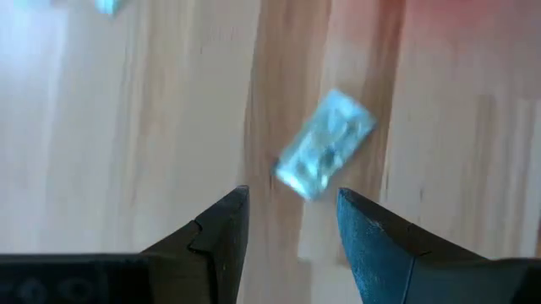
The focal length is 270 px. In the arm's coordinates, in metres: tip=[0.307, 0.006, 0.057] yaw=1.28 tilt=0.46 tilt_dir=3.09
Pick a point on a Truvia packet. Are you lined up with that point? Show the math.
Truvia packet: at (341, 123)
Spot straight below the gripper: (300, 194)
Offset right in the image ≈ 0.025 m
Offset up in the image ≈ 0.042 m
Image right, in the arm's axes = (cos(yaw), sin(yaw)) = (cos(1.28), sin(1.28)) = (0.287, 0.958)
Image up, in the arm's axes = (-sin(yaw), cos(yaw)) = (-0.958, 0.287)
Move = offset right · image right + offset up · image up = 0.025 · (0.287, 0.958) + 0.042 · (-0.958, 0.287) = (-0.033, 0.036) m
Goal = tip + move = (0.307, 0.006) + (-0.033, 0.036) = (0.274, 0.042) m
Length of the move = √((-0.033)² + 0.036²) = 0.049 m
Lined up (within 0.02 m)? 0.049 ≥ 0.02, so no
